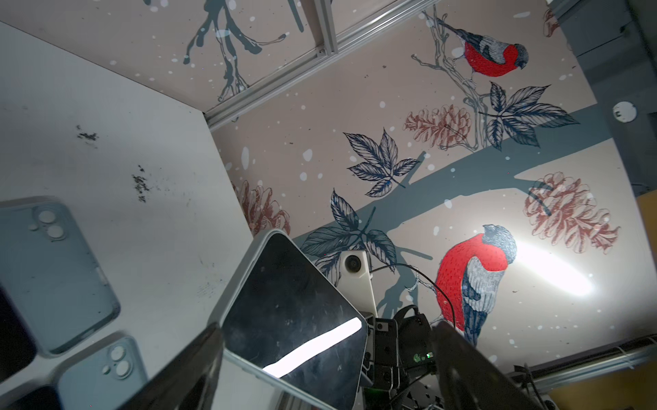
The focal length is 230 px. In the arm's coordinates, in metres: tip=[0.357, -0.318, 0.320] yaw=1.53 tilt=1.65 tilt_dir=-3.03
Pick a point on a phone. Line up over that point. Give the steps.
Phone: at (291, 311)
Where the gripper would land: below the picture
Gap right in the picture ≈ 0.016 m
Gap up in the picture ≈ 0.046 m
Picture right, in the arm's axes = (cos(yaw), sin(yaw)) = (cos(1.53), sin(1.53)) = (0.041, 0.999)
Picture up, in the arm's axes = (-sin(yaw), cos(yaw)) = (-0.999, 0.041)
Move = gap right * picture right + gap up * picture up = 0.016 * (0.041, 0.999) + 0.046 * (-0.999, 0.041) = (-0.045, 0.018) m
New position = tip + move = (0.357, -0.318) + (-0.045, 0.018) = (0.312, -0.300) m
Length of the move = sqrt((-0.045)^2 + 0.018^2) = 0.048 m
Lined up before the move (within 0.02 m)? 0.048 >= 0.02, so no
